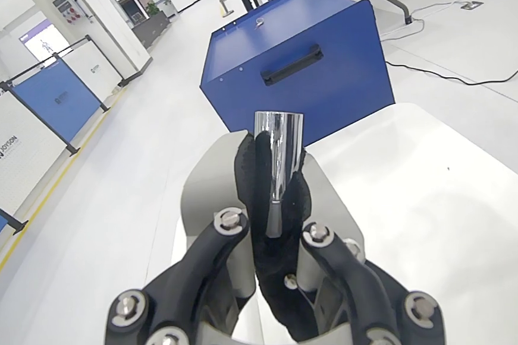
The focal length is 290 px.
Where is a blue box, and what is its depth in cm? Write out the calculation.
Position in the image: (306, 52)
Endpoints: (214, 108), (376, 29)
Apparent size = √((376 - 214)² + (108 - 29)²) = 180 px
Real size ≈ 40.0 cm
Depth = focal length · real size / apparent size = 290 · 40.0 / 180 = 64.4 cm
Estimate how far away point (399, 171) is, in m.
0.490
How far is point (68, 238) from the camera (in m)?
2.176
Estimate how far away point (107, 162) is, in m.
3.069
